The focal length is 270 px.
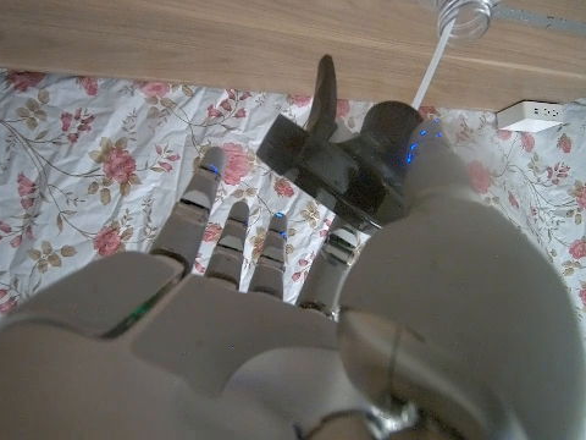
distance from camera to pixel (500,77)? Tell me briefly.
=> That's 22.5 in.
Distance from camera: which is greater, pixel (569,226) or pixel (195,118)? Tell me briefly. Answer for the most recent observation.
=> Pixel (569,226) is further away.
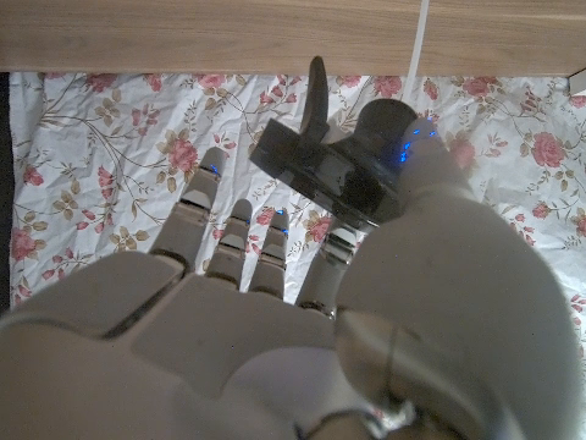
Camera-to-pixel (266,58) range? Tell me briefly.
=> Pixel (266,58) sits about 19.9 in away.
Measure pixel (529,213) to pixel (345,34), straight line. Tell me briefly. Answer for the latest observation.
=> ~19.6 in
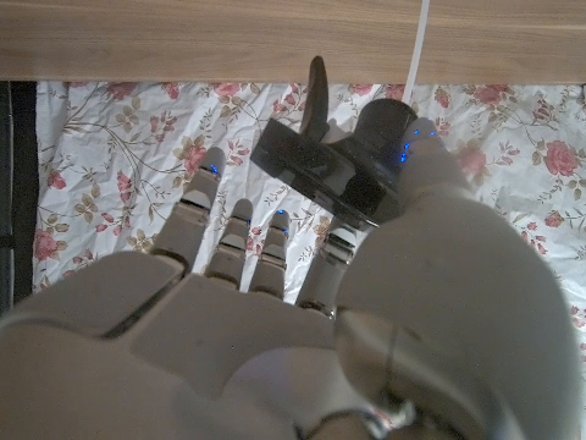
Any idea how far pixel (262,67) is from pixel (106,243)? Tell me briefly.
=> About 16.9 in, straight-line.
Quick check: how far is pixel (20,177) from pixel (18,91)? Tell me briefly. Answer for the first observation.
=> About 5.3 in apart.
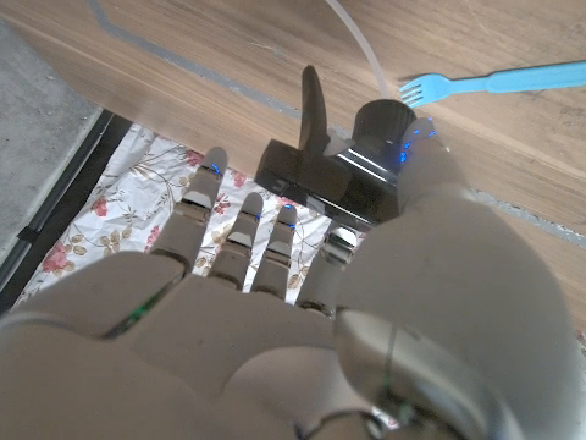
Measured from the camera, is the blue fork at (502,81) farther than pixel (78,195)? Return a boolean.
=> False
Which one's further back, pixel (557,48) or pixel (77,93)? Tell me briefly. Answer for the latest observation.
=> Pixel (77,93) is deeper.
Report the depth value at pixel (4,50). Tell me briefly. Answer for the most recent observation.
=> 16.8 in from the camera.
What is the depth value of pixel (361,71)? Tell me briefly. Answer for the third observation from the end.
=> Roughly 22.5 in from the viewpoint.
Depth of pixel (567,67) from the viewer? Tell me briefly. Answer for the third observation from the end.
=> It's about 24.4 in away.
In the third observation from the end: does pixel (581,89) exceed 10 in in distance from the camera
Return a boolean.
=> True
